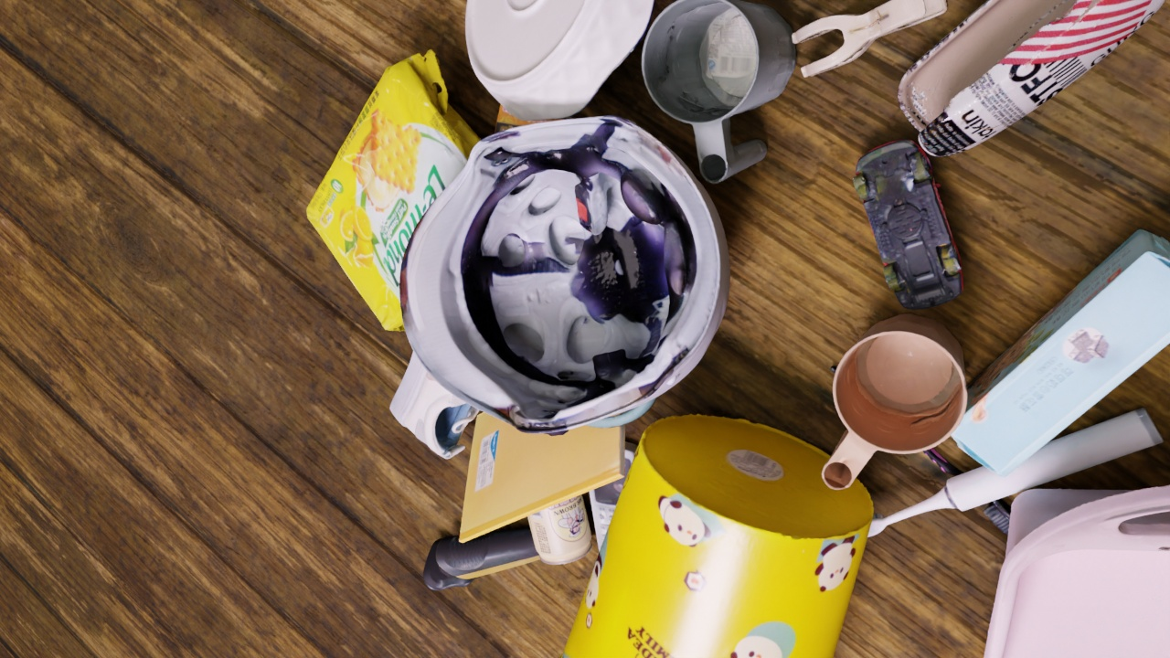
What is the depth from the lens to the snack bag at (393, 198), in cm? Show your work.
Edge pixels: (437, 60), (350, 281)
Real size across the line of sight ≈ 22.3 cm
Size in pixels = √((437 - 350)² + (281 - 60)²) = 238 px
Focal length ≈ 840 px
Depth = focal length × real size / size in pixels = 840 × 22.3 / 238 = 78.7 cm
